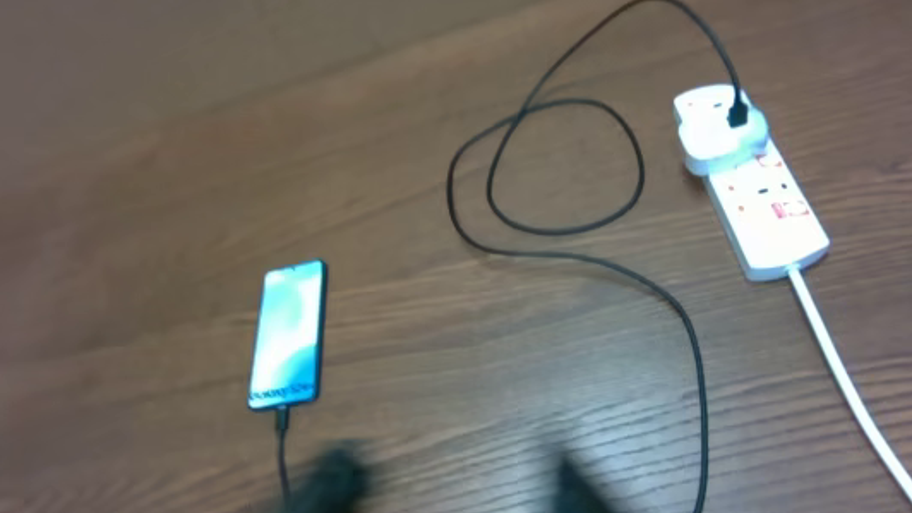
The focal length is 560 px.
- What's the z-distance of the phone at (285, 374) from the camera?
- 21.6 inches
